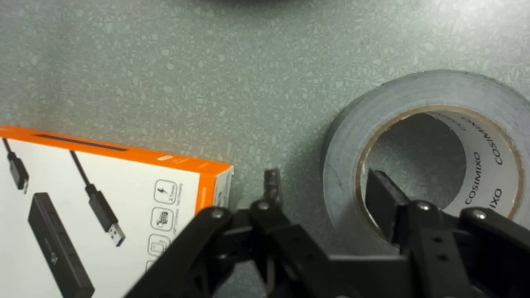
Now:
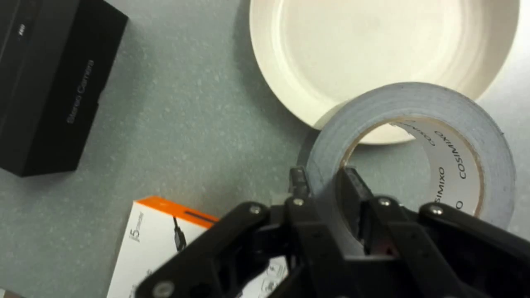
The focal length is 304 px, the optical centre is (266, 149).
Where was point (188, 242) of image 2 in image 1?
[32, 176]
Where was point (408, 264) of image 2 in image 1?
on the gripper
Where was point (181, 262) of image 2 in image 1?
on the gripper
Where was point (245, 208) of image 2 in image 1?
on the gripper
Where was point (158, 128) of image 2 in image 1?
out of view
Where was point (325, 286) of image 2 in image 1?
on the gripper
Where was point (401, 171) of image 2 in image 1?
[356, 19]
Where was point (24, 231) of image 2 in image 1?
out of view
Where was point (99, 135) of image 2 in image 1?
out of view
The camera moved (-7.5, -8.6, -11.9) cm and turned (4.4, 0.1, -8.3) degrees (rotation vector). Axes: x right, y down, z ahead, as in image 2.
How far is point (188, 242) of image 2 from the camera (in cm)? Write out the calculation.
Match in image 1: (32, 176)
Lens distortion: small
Corrected for the turn = (32, 176) rotated by (-4.4, -0.1, 8.3) degrees = (27, 165)
Parallax in x = 27 - 188 = -161 px
Pixels from centre = 27 - 266 = -239 px
Depth = (focal length * move right - pixels from centre * move ahead) / parallax = (304 * (-7.5) - (-239) * (-11.9)) / (-161) = (-2280 - 2844.1) / (-161) = -5124.1 / (-161) = 31.8 cm
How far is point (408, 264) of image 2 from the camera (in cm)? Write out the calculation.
Match in image 1: it moves with the camera, so can't triangulate
Depth by eye ≈ 8.5 cm
